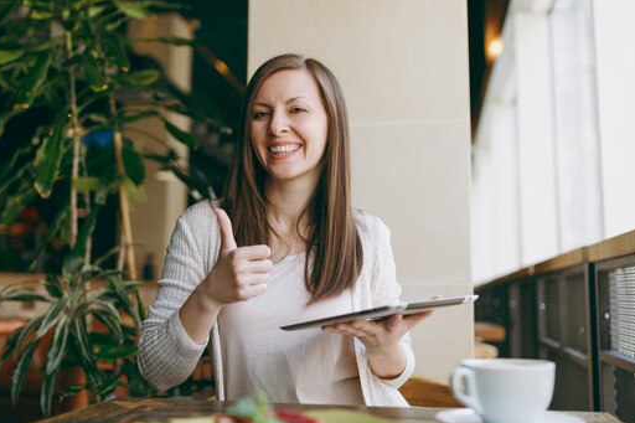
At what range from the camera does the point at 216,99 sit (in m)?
11.1

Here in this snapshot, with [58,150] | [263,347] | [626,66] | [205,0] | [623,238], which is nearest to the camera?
[263,347]

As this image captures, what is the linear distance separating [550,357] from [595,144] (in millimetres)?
1075

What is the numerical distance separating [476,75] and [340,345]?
647cm

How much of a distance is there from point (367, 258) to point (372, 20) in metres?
1.05

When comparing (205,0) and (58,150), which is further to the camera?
(205,0)

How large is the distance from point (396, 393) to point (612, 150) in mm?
2133

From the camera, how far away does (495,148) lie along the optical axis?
8.68 m

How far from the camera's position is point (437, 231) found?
2.29 metres

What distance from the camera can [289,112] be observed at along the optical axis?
64.3 inches

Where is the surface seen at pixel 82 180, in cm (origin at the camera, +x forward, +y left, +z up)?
(266, 89, 12)

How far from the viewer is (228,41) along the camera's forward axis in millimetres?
7014

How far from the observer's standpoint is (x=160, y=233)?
27.3ft

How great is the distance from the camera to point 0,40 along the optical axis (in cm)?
260

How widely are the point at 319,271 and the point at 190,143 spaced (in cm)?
132

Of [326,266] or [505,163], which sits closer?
[326,266]

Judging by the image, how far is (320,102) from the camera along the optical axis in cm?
169

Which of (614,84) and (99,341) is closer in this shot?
(99,341)

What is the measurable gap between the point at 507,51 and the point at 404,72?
379 centimetres

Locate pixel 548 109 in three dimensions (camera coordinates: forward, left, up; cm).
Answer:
(545, -176, 78)

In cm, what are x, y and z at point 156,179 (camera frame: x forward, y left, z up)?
(831, 189, 38)

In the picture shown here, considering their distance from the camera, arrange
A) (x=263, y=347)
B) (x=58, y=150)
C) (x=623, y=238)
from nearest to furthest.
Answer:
(x=263, y=347), (x=623, y=238), (x=58, y=150)

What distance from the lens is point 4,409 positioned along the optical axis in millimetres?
3503
